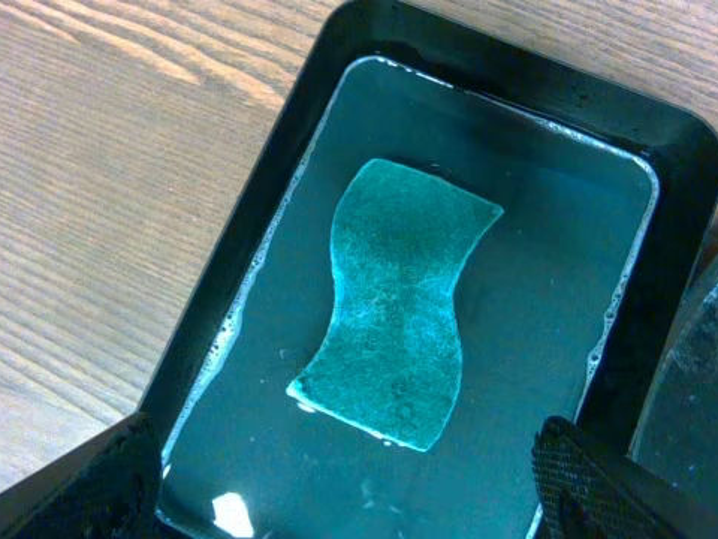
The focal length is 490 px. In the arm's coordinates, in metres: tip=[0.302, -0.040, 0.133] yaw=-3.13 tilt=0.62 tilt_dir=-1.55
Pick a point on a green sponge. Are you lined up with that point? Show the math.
Green sponge: pixel (379, 379)
Where the gripper would land, going straight down: (346, 393)
Gap right in the image ≈ 0.013 m
Gap up in the image ≈ 0.006 m
Image right, in the arm's axes = (cos(yaw), sin(yaw)) = (cos(-3.13), sin(-3.13)) = (-1.000, -0.012)
Image up, in the arm's axes = (-sin(yaw), cos(yaw)) = (0.012, -1.000)
Move = gap right × image right + gap up × image up = 0.013 × (-1.000, -0.012) + 0.006 × (0.012, -1.000) = (-0.013, -0.006) m
Goal = tip + move = (0.302, -0.040) + (-0.013, -0.006) = (0.289, -0.046) m
Distance to move = √((-0.013)² + (-0.006)²) = 0.014 m
Lined up (within 0.02 m)? 0.014 < 0.02, so yes
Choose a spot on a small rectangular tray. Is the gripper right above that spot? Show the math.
Small rectangular tray: pixel (599, 163)
Where the gripper would land, going straight down: (346, 393)
Gap right in the image ≈ 0.123 m
Gap up in the image ≈ 0.111 m
Image right, in the arm's axes = (cos(yaw), sin(yaw)) = (cos(-3.13), sin(-3.13)) = (-1.000, -0.012)
Image up, in the arm's axes = (-sin(yaw), cos(yaw)) = (0.012, -1.000)
Move = gap right × image right + gap up × image up = 0.123 × (-1.000, -0.012) + 0.111 × (0.012, -1.000) = (-0.122, -0.112) m
Goal = tip + move = (0.302, -0.040) + (-0.122, -0.112) = (0.180, -0.152) m
Distance to move = √((-0.122)² + (-0.112)²) = 0.166 m
Lined up (within 0.02 m)? 0.166 ≥ 0.02, so no
